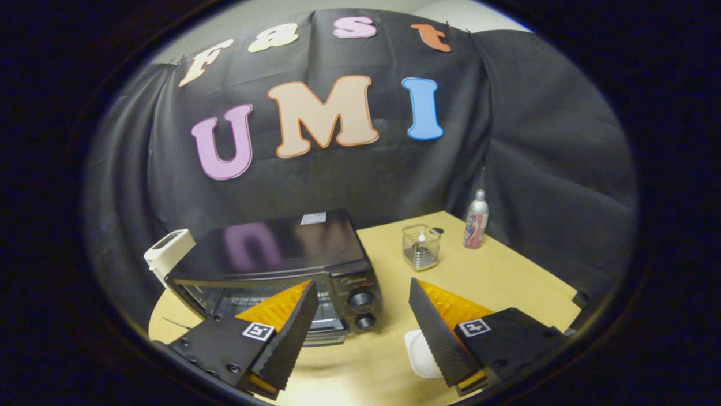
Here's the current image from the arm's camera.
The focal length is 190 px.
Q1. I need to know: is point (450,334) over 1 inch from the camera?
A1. Yes

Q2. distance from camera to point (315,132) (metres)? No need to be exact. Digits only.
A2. 0.58

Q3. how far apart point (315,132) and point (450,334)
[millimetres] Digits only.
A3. 655

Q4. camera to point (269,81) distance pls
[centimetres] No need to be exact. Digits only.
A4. 48

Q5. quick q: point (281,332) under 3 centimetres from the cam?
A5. No

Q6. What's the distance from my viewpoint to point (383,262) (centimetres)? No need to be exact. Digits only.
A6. 47

